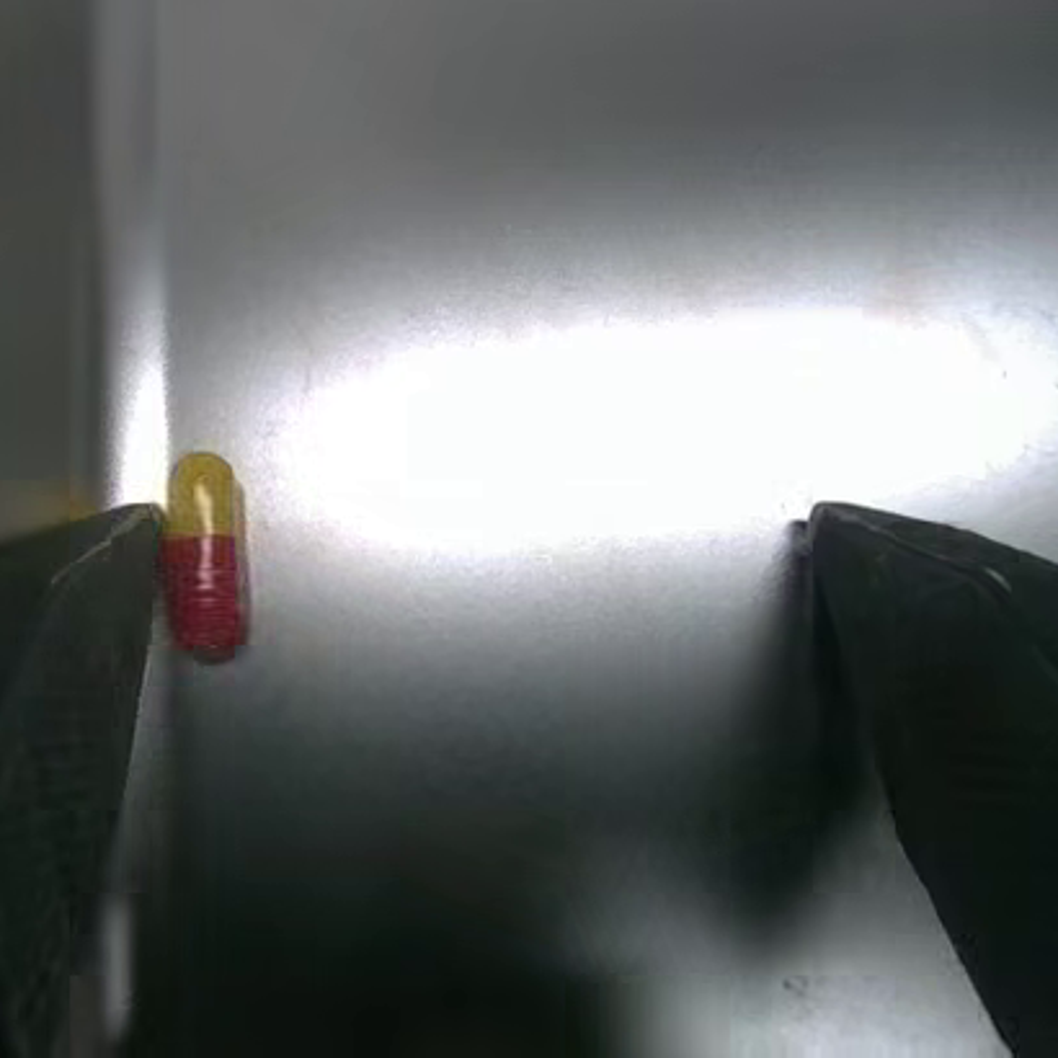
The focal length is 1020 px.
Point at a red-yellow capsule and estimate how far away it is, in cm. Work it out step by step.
Location: (205, 553)
Edge pixels: (205, 452), (205, 659)
Apparent size = 659 − 452 = 207 px
Physical size ≈ 2.1 cm
Depth = focal length × physical size ÷ apparent size = 1020 × 2.1 ÷ 207 = 10.3 cm
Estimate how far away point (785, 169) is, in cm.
11.3
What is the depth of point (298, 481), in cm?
10.5
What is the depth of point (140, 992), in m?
0.09
